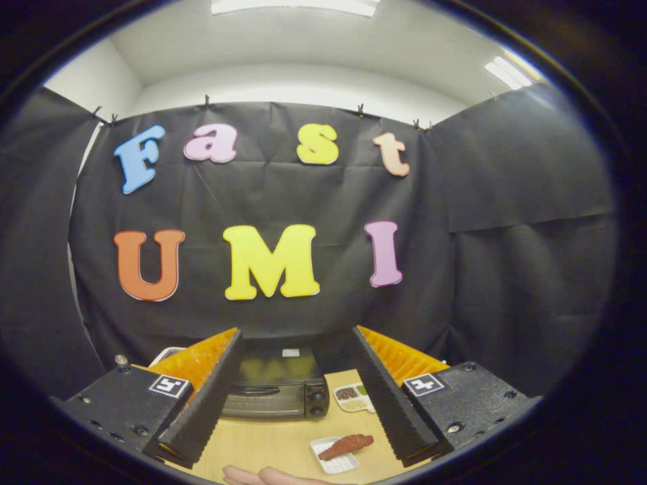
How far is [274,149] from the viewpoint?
0.834 meters

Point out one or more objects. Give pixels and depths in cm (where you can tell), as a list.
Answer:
- wooden table (265, 440)
- small white tray (339, 462)
- black toaster oven (275, 384): 38.0 cm
- small white dish (353, 397): 50.2 cm

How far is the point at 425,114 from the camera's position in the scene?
4.136ft

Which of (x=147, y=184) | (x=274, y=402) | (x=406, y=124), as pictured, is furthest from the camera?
(x=406, y=124)

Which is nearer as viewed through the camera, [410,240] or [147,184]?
[147,184]

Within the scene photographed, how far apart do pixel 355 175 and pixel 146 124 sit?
1.103 meters

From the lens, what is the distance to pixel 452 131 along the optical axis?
922mm

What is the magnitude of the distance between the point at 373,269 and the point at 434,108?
1.781 metres

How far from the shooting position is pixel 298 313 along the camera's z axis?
75.9 centimetres

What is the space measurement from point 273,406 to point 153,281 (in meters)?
0.640

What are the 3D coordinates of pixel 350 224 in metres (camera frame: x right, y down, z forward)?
(0.109, -0.083, 0.875)

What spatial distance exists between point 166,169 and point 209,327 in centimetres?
74.6

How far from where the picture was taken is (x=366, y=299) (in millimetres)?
837

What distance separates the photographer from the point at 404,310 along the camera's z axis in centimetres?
87.6

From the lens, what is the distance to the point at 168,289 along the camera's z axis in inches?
24.43

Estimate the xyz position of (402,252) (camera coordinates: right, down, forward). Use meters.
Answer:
(0.352, 0.051, 0.918)

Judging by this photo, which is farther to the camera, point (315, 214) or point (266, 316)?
point (315, 214)

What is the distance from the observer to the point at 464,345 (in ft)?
2.564
